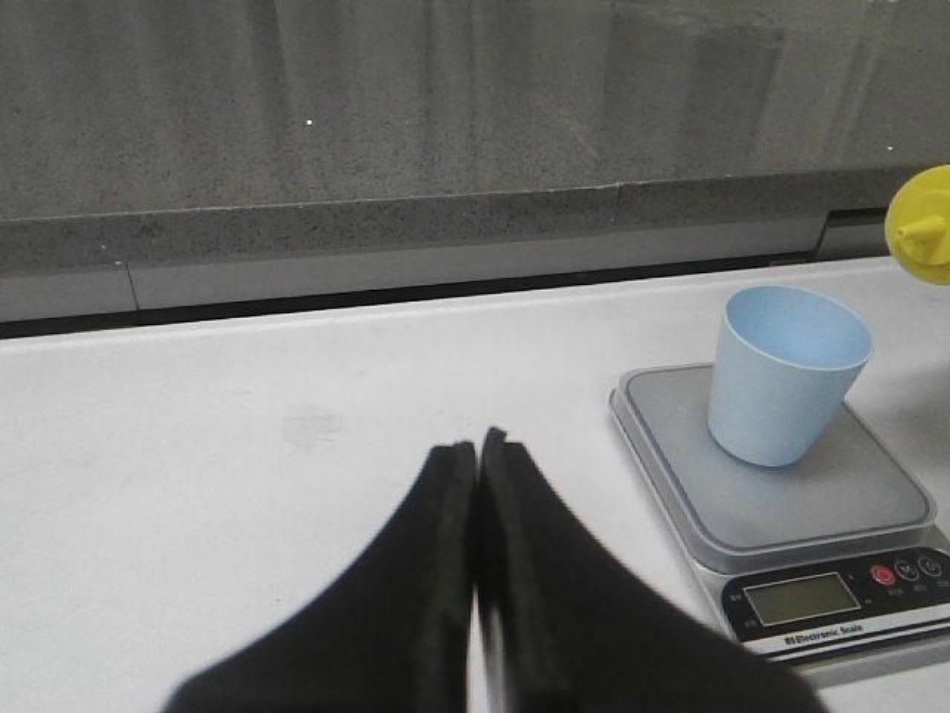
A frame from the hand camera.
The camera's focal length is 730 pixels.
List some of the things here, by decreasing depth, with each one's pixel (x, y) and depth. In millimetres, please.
light blue cup: [787, 358], 417 mm
gray digital kitchen scale: [831, 565], 386 mm

